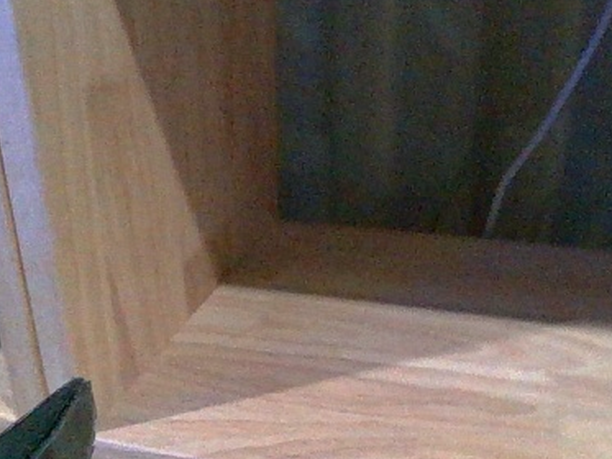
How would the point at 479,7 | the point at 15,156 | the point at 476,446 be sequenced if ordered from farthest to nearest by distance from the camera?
the point at 479,7 → the point at 476,446 → the point at 15,156

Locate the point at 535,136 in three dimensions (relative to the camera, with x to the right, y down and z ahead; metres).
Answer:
(0.200, -0.080, 0.573)

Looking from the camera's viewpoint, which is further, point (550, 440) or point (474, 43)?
point (474, 43)

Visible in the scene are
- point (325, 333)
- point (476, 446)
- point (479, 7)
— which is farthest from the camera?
point (479, 7)

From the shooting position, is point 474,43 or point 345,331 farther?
point 474,43

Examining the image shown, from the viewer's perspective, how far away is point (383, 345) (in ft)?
1.250

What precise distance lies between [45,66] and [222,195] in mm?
201

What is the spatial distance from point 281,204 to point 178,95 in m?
0.311

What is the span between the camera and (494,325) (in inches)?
15.85

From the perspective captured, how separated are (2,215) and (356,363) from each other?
0.198 metres

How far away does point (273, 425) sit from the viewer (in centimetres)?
30.8

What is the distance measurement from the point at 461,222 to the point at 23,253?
1.445 ft

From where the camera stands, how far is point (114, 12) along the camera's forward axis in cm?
29.2

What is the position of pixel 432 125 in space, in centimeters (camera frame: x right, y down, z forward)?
(11.5, -9.4, 59.9)

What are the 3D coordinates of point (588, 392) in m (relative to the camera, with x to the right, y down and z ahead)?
(0.146, 0.085, 0.334)

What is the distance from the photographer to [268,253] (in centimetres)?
51.3

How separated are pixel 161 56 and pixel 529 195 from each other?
1.243ft

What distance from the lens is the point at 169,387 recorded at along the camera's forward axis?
13.24 inches

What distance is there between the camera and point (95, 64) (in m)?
0.281

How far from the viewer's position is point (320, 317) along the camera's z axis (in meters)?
0.413

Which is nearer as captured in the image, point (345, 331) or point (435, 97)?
point (345, 331)

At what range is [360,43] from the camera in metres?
0.593

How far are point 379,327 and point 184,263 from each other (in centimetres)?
12.5
